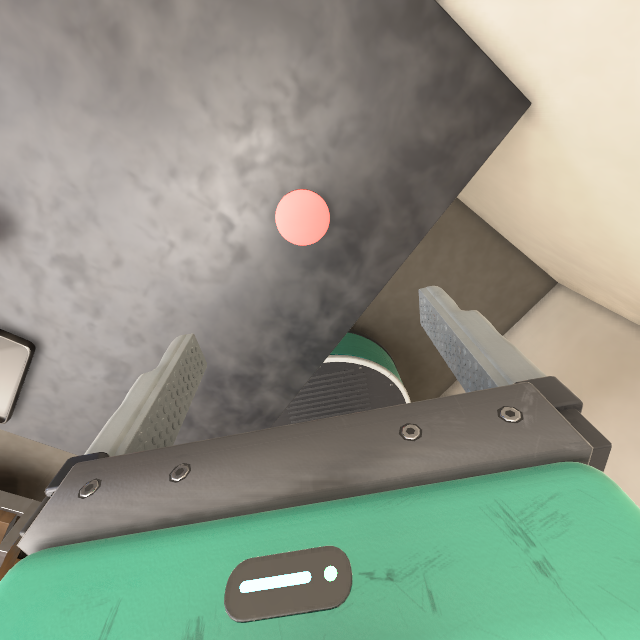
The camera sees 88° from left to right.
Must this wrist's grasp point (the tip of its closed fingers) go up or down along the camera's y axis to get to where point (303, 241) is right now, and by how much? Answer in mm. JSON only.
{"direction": "up", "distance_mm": 96}

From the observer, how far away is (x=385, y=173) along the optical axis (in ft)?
1.198

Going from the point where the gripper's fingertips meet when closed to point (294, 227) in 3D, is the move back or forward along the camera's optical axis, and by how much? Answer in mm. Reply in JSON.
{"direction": "forward", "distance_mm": 214}

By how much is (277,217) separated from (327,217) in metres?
0.057

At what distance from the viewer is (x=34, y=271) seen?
39.4 cm

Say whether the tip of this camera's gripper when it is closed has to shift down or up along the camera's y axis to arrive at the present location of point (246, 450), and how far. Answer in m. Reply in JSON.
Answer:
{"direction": "down", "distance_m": 0.025}

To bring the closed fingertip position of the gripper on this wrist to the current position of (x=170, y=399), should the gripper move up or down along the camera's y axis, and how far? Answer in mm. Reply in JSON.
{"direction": "down", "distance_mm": 27}

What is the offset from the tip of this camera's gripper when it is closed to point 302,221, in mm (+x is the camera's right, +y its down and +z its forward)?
(-14, -117, 212)

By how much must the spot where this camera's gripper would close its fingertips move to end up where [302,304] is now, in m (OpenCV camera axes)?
(-0.017, -0.024, 0.269)

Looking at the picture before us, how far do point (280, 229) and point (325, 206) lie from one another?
5.7 centimetres

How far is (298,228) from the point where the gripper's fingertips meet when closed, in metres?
0.242

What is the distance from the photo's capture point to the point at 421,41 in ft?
1.026

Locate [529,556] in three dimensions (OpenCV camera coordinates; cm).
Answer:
(2.9, 3.3, 4.6)

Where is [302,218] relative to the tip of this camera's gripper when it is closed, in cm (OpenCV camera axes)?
(-1.4, -12.0, 21.0)

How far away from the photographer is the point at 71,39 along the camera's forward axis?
0.979 ft

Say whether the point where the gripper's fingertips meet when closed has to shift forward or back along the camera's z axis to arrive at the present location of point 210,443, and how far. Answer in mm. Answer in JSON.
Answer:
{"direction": "back", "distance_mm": 87}

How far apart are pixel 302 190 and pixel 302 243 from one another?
2.30 inches

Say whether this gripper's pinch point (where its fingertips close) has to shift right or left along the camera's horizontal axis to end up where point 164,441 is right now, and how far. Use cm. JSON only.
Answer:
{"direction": "left", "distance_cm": 5.1}

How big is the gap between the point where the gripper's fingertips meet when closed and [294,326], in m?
0.285

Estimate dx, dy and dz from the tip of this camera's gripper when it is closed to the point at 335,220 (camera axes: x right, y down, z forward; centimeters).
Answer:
(2.4, -12.1, 22.1)
